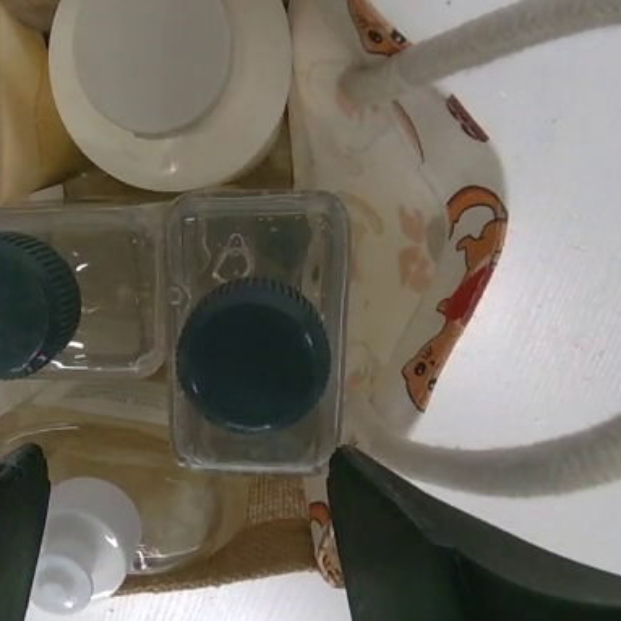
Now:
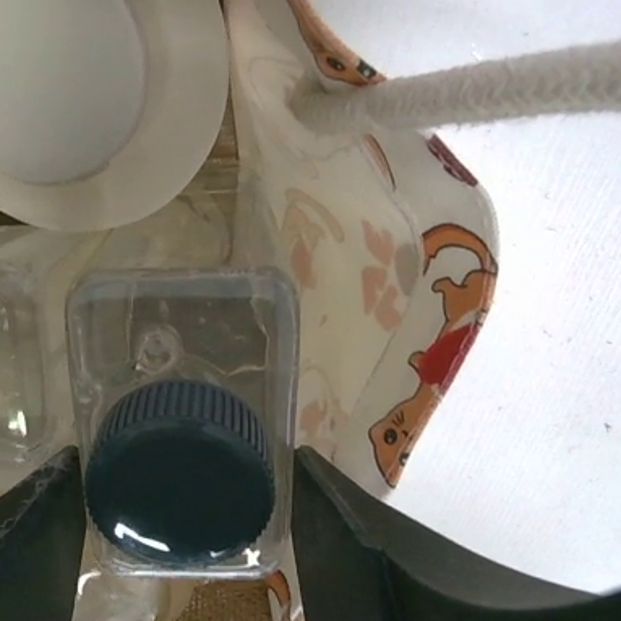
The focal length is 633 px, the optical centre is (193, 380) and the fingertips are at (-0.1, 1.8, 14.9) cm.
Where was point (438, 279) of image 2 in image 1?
[461, 239]
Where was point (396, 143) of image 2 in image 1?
[422, 110]
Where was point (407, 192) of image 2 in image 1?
[433, 162]
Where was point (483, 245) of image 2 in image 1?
[496, 198]
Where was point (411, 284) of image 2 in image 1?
[439, 251]
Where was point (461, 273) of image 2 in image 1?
[479, 227]
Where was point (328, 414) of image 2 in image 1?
[368, 373]
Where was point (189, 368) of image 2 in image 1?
[260, 274]
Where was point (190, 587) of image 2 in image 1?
[243, 504]
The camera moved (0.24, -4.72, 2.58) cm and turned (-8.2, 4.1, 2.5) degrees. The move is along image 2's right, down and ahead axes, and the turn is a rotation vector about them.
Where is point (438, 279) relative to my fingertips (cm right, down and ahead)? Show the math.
In image 1: (461, 239)
Lens distortion: small
Corrected for the turn = (461, 239) rotated by (8.2, -4.1, -2.5) degrees = (411, 134)
Parallax in y = 134 - 279 = -145 px
Pixels from centre = 134 - 380 = -246 px
Depth = (focal length * move down - pixels from centre * move ahead) / parallax = (633 * (-4.72) - (-246) * 2.58) / (-145) = (-2987.76 - (-634.68)) / (-145) = -2353.08 / (-145) = 16.2 cm
Right of the camera = (x - centre x) * depth / focal length = (438 - 193) * 16.2 / 633 = 6.3 cm
Down from the camera = (y - centre y) * depth / focal length = (279 - 380) * 16.2 / 633 = -2.6 cm
From the fingertips = (right, down, depth) - fingertips = (6.3, -2.6, 16.2) - (-0.1, 1.8, 14.9) = (6.4, -4.4, 1.3) cm
Would closing now pinch that exact spot? no
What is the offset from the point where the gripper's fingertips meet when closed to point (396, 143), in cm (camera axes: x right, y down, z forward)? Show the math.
In image 1: (422, 110)
Lens distortion: small
Corrected for the turn = (422, 110) rotated by (8.2, -4.1, -2.5) degrees = (373, -6)
Parallax in y = -6 - 143 = -149 px
Pixels from centre = -6 - 380 = -386 px
Depth = (focal length * move down - pixels from centre * move ahead) / parallax = (633 * (-4.72) - (-386) * 2.58) / (-149) = (-2987.76 - (-995.88)) / (-149) = -1991.88 / (-149) = 13.4 cm
Right of the camera = (x - centre x) * depth / focal length = (396 - 193) * 13.4 / 633 = 4.3 cm
Down from the camera = (y - centre y) * depth / focal length = (143 - 380) * 13.4 / 633 = -5.0 cm
From the fingertips = (right, down, depth) - fingertips = (4.3, -5.0, 13.4) - (-0.1, 1.8, 14.9) = (4.4, -6.8, -1.5) cm
Would closing now pinch that exact spot? no
